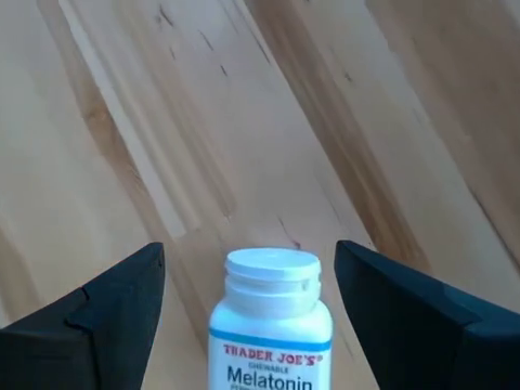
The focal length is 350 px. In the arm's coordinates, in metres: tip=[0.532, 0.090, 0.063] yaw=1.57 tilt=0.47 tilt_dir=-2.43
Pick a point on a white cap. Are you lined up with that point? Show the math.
White cap: pixel (275, 264)
Where the gripper would land: (284, 233)
Error right in the image ≈ 0.002 m
Error up in the image ≈ -0.008 m
Image right, in the arm's axes = (cos(yaw), sin(yaw)) = (cos(1.57), sin(1.57)) = (0.001, 1.000)
Image up, in the arm's axes = (-sin(yaw), cos(yaw)) = (-1.000, 0.001)
Move = error right × image right + error up × image up = 0.002 × (0.001, 1.000) + (-0.008) × (-1.000, 0.001) = (0.008, 0.002) m
Target = tip + move = (0.532, 0.090) + (0.008, 0.002) = (0.540, 0.092) m
Length of the move = √(0.008² + 0.002²) = 0.008 m
Lined up (within 0.02 m)? 0.008 < 0.02, so yes
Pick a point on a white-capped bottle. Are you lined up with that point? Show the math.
White-capped bottle: pixel (271, 320)
Where the gripper would land: (284, 233)
Error right in the image ≈ 0.002 m
Error up in the image ≈ -0.027 m
Image right, in the arm's axes = (cos(yaw), sin(yaw)) = (cos(1.57), sin(1.57)) = (0.001, 1.000)
Image up, in the arm's axes = (-sin(yaw), cos(yaw)) = (-1.000, 0.001)
Move = error right × image right + error up × image up = 0.002 × (0.001, 1.000) + (-0.027) × (-1.000, 0.001) = (0.027, 0.002) m
Target = tip + move = (0.532, 0.090) + (0.027, 0.002) = (0.559, 0.092) m
Length of the move = √(0.027² + 0.002²) = 0.027 m
Lined up (within 0.02 m)? 0.027 ≥ 0.02, so no
